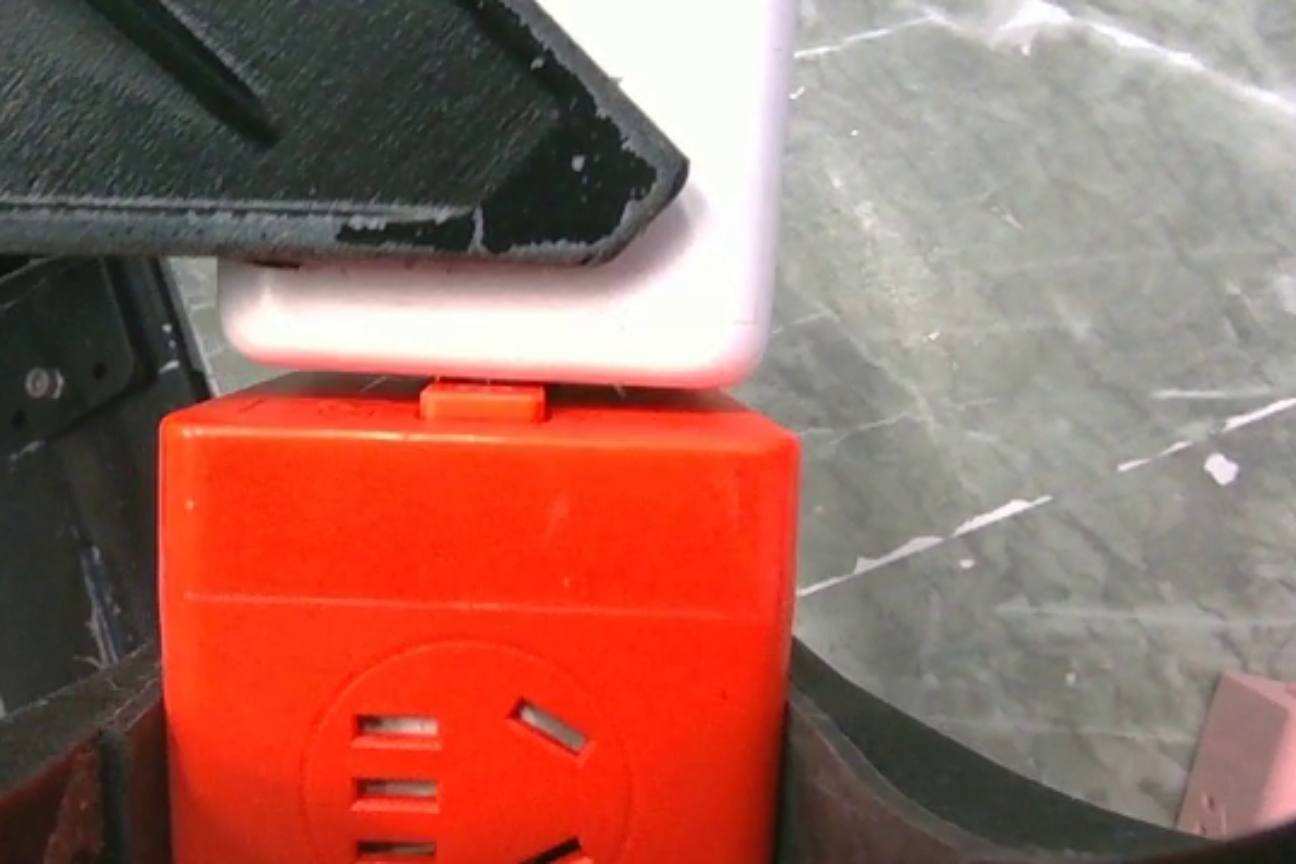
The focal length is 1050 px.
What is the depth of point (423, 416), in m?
0.098
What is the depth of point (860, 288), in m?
0.277
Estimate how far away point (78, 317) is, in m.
0.364
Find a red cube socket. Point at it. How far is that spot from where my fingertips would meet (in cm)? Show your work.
Where the fingertips would meet: pixel (489, 614), depth ≈ 14.9 cm
Red cube socket: pixel (479, 565), depth ≈ 9.3 cm
Forward = object depth - fingertip depth = 9.3 - 14.9 = -5.6 cm
Right of the fingertips ≈ 0.1 cm
Down from the fingertips ≈ -1.1 cm
Total distance = √(forward² + right² + down²) = √((-5.6)² + 0.1² + (-1.1)²) = 5.7 cm
